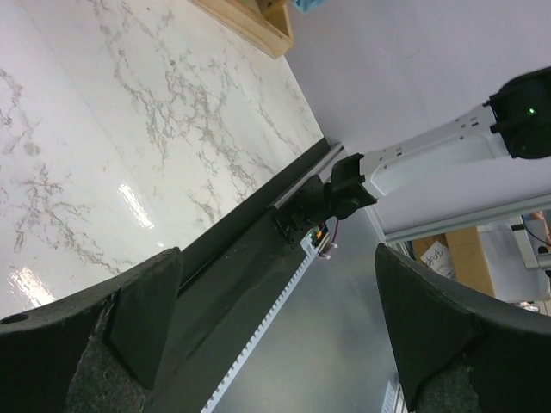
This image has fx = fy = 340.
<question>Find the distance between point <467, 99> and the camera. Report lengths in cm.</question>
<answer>~71.6 cm</answer>
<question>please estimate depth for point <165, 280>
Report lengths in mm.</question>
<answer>~128 mm</answer>
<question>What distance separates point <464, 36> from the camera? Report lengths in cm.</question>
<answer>~66.8 cm</answer>
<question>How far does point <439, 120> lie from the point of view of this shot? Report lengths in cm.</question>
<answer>~76.1 cm</answer>
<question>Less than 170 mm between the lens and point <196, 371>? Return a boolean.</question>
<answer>false</answer>
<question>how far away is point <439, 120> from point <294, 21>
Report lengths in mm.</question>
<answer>~410 mm</answer>
